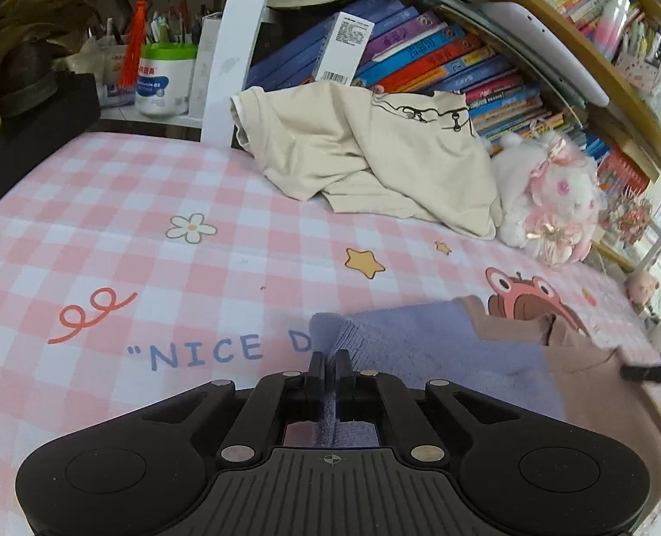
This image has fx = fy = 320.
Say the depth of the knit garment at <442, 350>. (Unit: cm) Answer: 19.6 centimeters
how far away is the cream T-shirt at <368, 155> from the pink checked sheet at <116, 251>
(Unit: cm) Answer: 25.7 centimeters
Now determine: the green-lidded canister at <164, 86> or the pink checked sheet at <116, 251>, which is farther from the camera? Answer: The green-lidded canister
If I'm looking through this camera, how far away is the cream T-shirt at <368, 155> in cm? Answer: 32.9 centimeters
